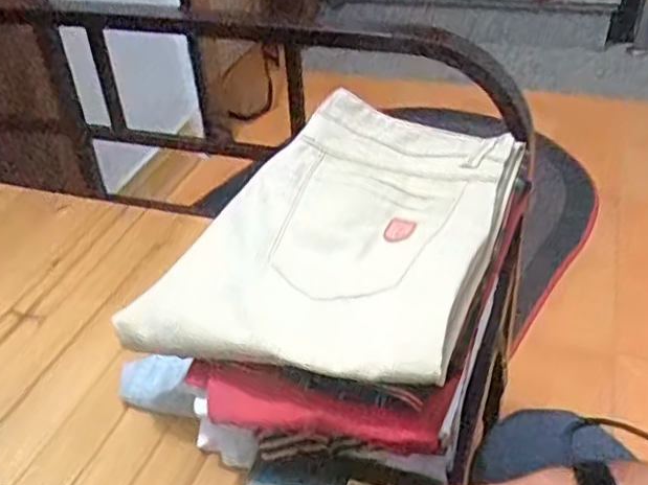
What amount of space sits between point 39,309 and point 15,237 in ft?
0.46

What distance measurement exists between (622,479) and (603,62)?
232.8 centimetres

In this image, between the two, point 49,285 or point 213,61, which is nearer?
point 49,285

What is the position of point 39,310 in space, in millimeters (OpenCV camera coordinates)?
(-322, 78, 817)

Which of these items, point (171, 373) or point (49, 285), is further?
point (49, 285)

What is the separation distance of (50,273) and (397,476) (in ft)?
1.65

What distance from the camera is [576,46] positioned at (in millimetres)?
2338

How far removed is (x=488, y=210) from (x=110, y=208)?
0.54 meters

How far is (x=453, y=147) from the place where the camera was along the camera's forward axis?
27.34 inches

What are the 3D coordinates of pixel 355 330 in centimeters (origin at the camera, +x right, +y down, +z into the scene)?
(2.3, 6.5, 53.1)

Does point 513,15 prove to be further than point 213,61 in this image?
Yes

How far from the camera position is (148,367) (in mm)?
696

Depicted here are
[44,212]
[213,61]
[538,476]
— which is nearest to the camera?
[538,476]

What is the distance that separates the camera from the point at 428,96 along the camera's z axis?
2.01 metres

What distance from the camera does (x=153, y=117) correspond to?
179.0cm

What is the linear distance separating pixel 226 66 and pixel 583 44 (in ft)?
4.12

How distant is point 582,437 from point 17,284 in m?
0.65

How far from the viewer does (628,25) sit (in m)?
2.19

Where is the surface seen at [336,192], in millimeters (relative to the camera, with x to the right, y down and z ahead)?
(12, -46, 671)

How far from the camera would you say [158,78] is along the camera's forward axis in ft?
5.67

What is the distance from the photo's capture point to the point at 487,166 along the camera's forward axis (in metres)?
0.66

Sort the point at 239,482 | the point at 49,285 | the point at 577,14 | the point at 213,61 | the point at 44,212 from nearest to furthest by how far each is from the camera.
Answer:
1. the point at 239,482
2. the point at 49,285
3. the point at 44,212
4. the point at 213,61
5. the point at 577,14

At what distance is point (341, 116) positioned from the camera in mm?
739
